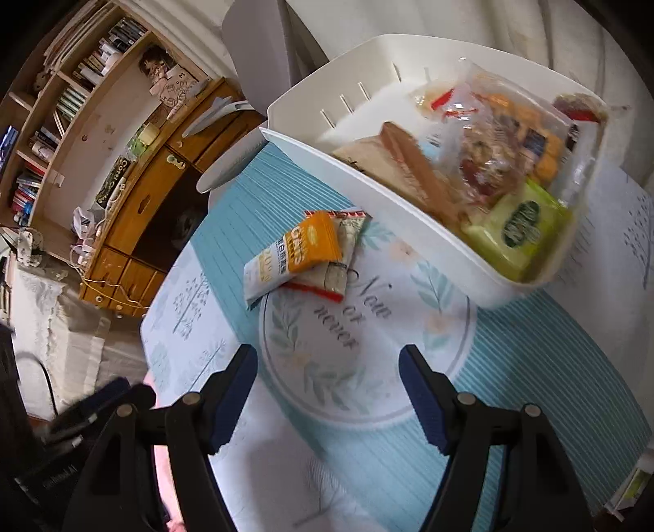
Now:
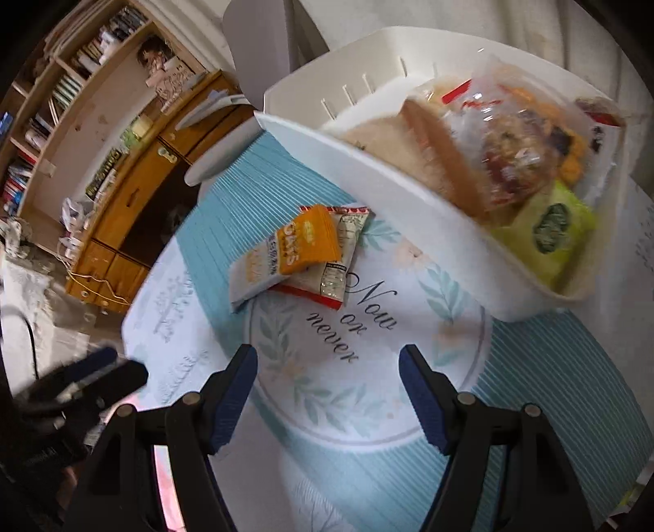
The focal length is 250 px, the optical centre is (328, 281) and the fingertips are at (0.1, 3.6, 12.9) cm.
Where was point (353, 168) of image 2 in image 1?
[347, 180]
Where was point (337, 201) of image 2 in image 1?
[338, 205]
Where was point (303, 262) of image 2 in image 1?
[308, 262]
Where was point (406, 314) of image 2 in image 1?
[400, 304]
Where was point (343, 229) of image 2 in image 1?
[343, 232]
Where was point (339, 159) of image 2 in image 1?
[335, 171]
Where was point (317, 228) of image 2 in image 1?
[320, 231]
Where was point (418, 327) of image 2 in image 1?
[411, 315]
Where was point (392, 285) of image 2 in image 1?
[387, 280]
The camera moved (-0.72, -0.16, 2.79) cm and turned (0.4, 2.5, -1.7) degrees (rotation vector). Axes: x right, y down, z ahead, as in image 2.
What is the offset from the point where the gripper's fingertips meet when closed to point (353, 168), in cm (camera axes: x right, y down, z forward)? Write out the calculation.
Same point in image 1: (347, 180)
Lens distortion: too large to triangulate
Depth ≈ 14.3 cm
Right of the camera ≈ 1.6 cm
Down from the camera ≈ -7.0 cm
Offset = (right, down, depth) - fingertips = (1.6, -7.0, 14.3) - (0.1, 3.6, 12.9) = (1.5, -10.6, 1.4) cm
Would closing now pinch that exact spot? no
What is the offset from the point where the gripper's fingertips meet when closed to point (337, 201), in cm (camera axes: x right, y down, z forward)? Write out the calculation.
Same point in image 1: (338, 205)
Lens distortion: small
With the camera's turn undone = (338, 205) rotated by (-0.4, -2.5, 1.7) degrees = (329, 207)
Disparity in x = 329 - 337 = -8 px, too small to triangulate
Depth ≈ 23.7 cm
Right of the camera ≈ 0.9 cm
Down from the camera ≈ -7.9 cm
Offset = (right, down, depth) - fingertips = (0.9, -7.9, 23.7) - (0.1, 3.6, 12.9) = (0.8, -11.5, 10.8) cm
Would closing now pinch that exact spot? no
